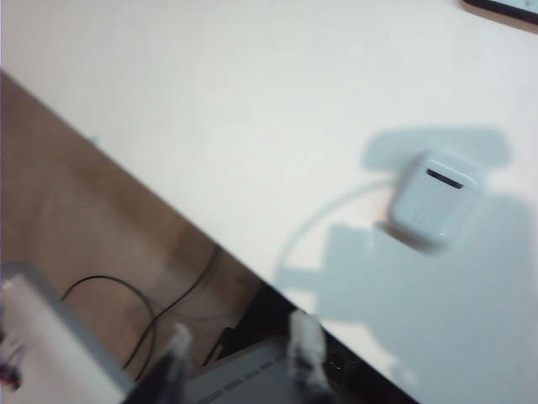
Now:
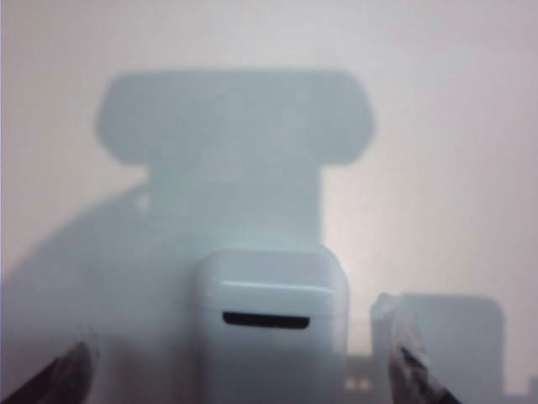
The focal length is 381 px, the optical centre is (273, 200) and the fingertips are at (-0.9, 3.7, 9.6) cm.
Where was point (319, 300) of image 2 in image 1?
[469, 182]
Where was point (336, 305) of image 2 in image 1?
[475, 188]
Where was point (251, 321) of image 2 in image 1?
[437, 177]
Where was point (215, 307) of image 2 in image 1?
[425, 165]
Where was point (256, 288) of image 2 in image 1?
[445, 167]
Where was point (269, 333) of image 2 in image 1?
[442, 185]
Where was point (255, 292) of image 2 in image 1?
[444, 168]
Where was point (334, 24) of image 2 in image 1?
out of view
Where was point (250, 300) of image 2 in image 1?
[441, 169]
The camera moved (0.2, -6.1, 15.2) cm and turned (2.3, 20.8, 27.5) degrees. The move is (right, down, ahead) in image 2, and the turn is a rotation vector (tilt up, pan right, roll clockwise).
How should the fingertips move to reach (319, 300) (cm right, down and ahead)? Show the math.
Same point in image 1: (469, 182)
Lens distortion: small
With the camera's turn undone = (469, 182) rotated by (-2.3, -20.8, -27.5) degrees = (297, 149)
Parallax in y = 149 - 300 = -151 px
Pixels from centre = 149 - 200 = -51 px
Depth = (focal length * move down - pixels from centre * move ahead) / parallax = (381 * (-6.1) - (-51) * 15.2) / (-151) = (-2324.1 - (-775.2)) / (-151) = -1548.9 / (-151) = 10.3 cm
Right of the camera = (x - centre x) * depth / focal length = (319 - 273) * 10.3 / 381 = 1.2 cm
Down from the camera = (y - centre y) * depth / focal length = (300 - 200) * 10.3 / 381 = 2.7 cm
Offset = (right, down, depth) - fingertips = (1.2, 2.7, 10.3) - (-0.9, 3.7, 9.6) = (2.1, -1.0, 0.7) cm
Would closing now pinch that exact spot? maybe
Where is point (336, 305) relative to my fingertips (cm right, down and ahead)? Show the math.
Same point in image 1: (475, 188)
Lens distortion: small
With the camera's turn undone = (475, 188) rotated by (-2.3, -20.8, -27.5) degrees = (304, 152)
Parallax in y = 152 - 305 = -153 px
Pixels from centre = 152 - 200 = -48 px
Depth = (focal length * move down - pixels from centre * move ahead) / parallax = (381 * (-6.1) - (-48) * 15.2) / (-153) = (-2324.1 - (-729.6)) / (-153) = -1594.5 / (-153) = 10.4 cm
Right of the camera = (x - centre x) * depth / focal length = (336 - 273) * 10.4 / 381 = 1.7 cm
Down from the camera = (y - centre y) * depth / focal length = (305 - 200) * 10.4 / 381 = 2.9 cm
Offset = (right, down, depth) - fingertips = (1.7, 2.9, 10.4) - (-0.9, 3.7, 9.6) = (2.6, -0.8, 0.8) cm
Would closing now pinch that exact spot? maybe
